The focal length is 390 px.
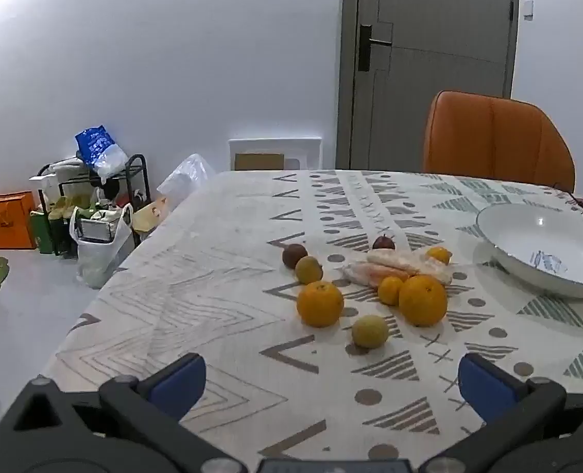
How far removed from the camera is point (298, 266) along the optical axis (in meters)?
0.37

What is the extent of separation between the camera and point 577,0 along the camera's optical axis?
100.0cm

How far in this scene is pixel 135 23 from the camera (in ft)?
5.44

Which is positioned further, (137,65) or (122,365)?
(137,65)

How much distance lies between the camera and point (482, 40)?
1606 millimetres

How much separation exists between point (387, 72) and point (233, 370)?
5.899ft

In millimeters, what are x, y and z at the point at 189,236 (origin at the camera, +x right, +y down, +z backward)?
(-127, -1, -466)

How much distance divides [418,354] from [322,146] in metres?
1.72

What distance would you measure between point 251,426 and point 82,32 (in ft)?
7.33

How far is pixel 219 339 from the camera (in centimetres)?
29.7

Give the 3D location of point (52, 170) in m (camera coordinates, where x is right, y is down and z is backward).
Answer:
(-1.330, -0.386, -1.802)

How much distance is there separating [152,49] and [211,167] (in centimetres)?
72.2

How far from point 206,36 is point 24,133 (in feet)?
4.26

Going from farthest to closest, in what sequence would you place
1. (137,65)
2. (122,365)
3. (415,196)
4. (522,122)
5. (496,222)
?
1. (137,65)
2. (522,122)
3. (415,196)
4. (496,222)
5. (122,365)

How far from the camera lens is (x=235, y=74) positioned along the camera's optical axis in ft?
5.83

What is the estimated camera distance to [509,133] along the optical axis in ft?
3.02

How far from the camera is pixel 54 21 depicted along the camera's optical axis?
5.328 ft

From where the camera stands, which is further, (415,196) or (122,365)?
(415,196)

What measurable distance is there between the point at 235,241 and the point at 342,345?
0.677 feet

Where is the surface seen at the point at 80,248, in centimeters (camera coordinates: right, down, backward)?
(-105.7, 4.0, -170.3)

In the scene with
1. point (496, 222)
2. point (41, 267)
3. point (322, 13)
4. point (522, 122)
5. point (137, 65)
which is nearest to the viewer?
point (496, 222)

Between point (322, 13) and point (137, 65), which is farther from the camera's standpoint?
point (137, 65)

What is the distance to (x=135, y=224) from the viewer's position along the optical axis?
5.783 ft
